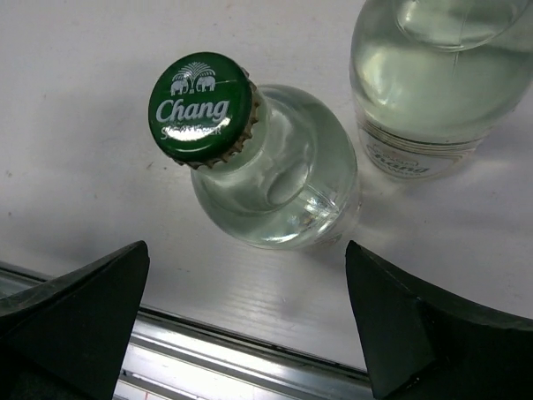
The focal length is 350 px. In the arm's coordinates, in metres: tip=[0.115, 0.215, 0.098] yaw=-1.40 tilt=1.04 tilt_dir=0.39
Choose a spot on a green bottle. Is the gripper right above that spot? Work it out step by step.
Green bottle: at (269, 154)
Going straight down, the gripper lands at: (299, 254)
Error right in the image ≈ 0.026 m (as if seen from straight overhead; perspective puts the point's pixel left of the landing spot)
Error up in the image ≈ 0.028 m
Image right, in the arm's axes = (cos(yaw), sin(yaw)) = (cos(-1.40), sin(-1.40)) = (0.170, -0.985)
Image up, in the arm's axes = (-sin(yaw), cos(yaw)) = (0.985, 0.170)
Move = error right × image right + error up × image up = 0.026 × (0.170, -0.985) + 0.028 × (0.985, 0.170) = (0.032, -0.021) m
Goal = tip + move = (0.115, 0.215) + (0.032, -0.021) = (0.147, 0.194) m
Length of the move = √(0.032² + (-0.021)²) = 0.038 m
Lined up (within 0.02 m)? 0.038 ≥ 0.02, so no
